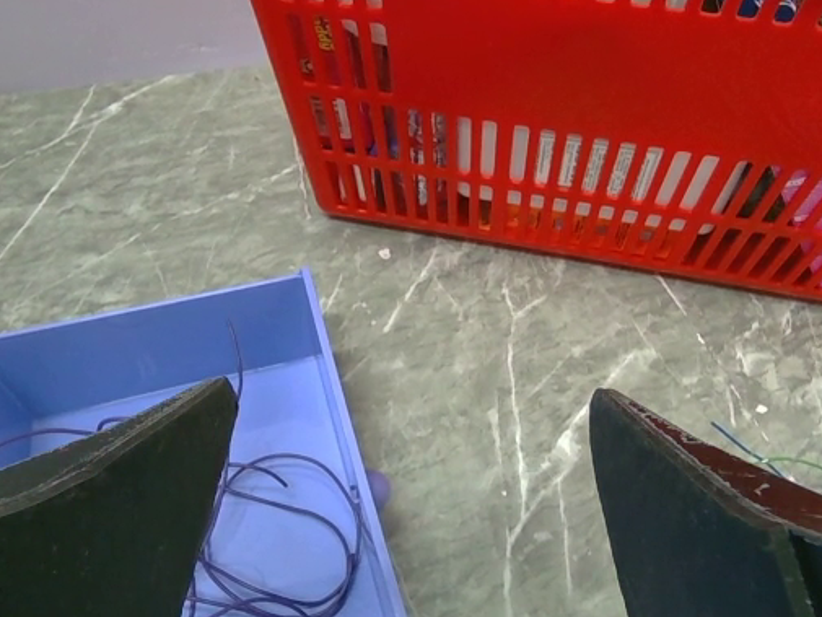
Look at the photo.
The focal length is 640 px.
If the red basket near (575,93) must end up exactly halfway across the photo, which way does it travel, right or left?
left
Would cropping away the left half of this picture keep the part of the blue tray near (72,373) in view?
no
